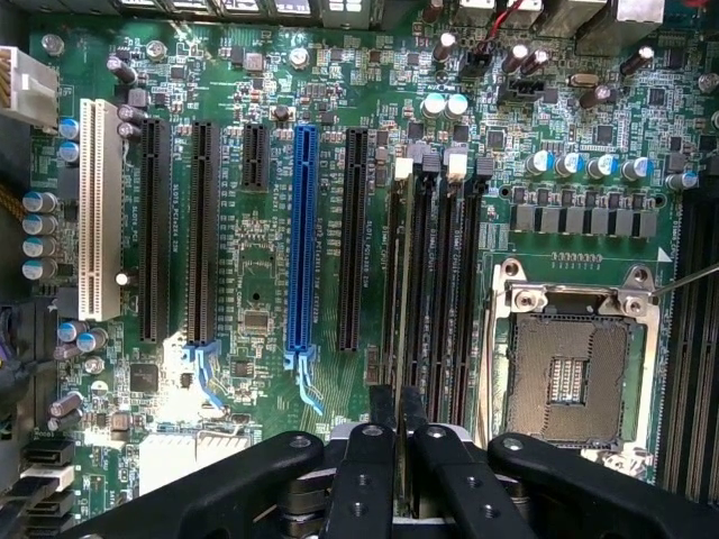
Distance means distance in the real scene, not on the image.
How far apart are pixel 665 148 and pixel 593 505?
0.534 ft

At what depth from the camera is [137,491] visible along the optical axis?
0.190 meters

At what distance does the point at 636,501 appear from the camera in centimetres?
8.0

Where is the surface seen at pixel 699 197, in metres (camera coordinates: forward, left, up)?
(0.180, -0.140, 0.032)

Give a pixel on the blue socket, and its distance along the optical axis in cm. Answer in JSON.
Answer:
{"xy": [301, 237], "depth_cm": 17.9}

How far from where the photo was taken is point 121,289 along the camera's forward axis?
0.604 feet

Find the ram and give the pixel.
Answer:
[401,336]

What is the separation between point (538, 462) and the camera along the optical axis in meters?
0.095

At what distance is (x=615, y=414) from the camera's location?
191mm

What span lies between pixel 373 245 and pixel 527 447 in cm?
10.3

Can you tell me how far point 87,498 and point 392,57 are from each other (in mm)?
228

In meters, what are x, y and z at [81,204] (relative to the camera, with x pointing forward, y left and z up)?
(0.166, 0.105, 0.027)

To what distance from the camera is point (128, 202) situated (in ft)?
0.596

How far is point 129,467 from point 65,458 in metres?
0.026

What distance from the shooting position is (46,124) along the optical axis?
173 mm

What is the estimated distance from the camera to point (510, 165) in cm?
18.3
